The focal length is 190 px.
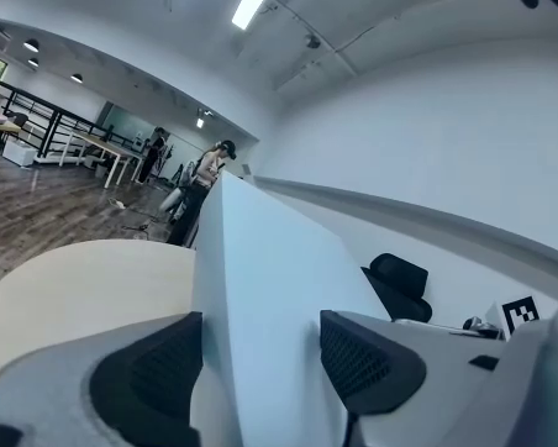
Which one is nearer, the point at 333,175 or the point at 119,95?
the point at 333,175

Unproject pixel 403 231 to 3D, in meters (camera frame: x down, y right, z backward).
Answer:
(0.054, 0.818, -1.129)

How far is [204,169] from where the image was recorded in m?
2.058

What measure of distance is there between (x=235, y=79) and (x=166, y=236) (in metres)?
2.860

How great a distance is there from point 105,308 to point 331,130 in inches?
88.07

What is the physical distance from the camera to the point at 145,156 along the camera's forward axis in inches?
164.97

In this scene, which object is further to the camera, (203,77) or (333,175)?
(203,77)

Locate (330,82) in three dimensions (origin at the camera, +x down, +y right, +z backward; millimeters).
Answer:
(-1998, 764, -2255)

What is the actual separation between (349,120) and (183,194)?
2.028 metres

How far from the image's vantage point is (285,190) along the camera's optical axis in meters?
2.478

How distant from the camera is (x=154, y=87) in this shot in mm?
3507

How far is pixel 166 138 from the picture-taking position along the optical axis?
4.340 metres

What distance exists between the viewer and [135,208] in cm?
264.6

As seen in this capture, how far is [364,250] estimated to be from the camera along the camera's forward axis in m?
1.302

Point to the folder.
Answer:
[264,290]

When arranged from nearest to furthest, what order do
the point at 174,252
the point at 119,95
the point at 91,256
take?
the point at 91,256 < the point at 174,252 < the point at 119,95

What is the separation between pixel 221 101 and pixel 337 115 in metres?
1.982

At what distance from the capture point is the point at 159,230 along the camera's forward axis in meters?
2.483
